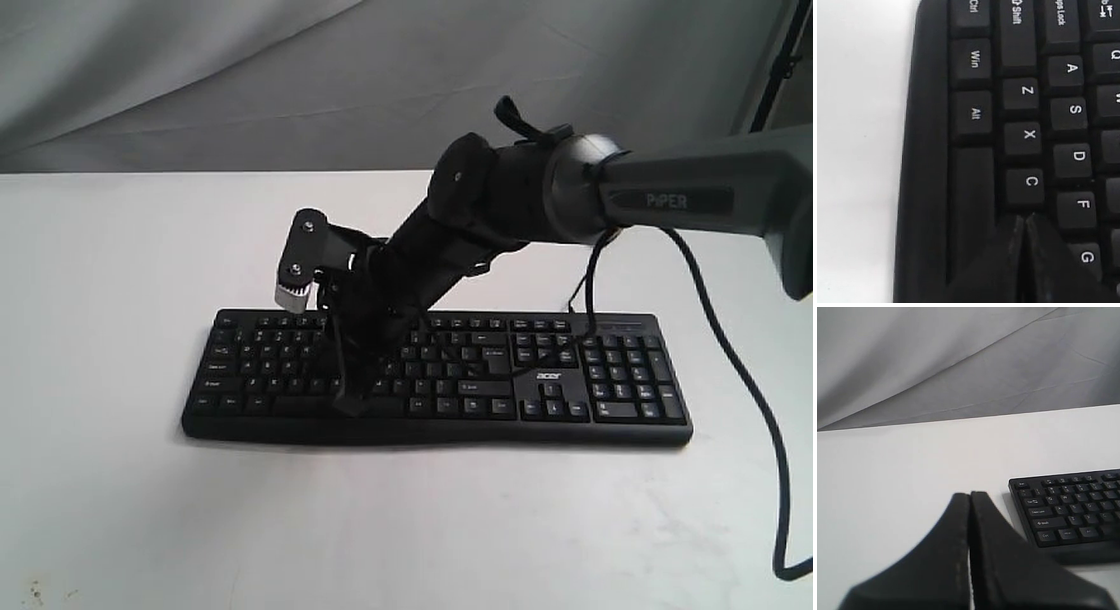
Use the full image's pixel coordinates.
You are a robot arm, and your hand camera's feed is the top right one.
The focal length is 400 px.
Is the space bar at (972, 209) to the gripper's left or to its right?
I'm going with left.
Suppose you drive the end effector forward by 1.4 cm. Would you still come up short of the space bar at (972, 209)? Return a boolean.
True
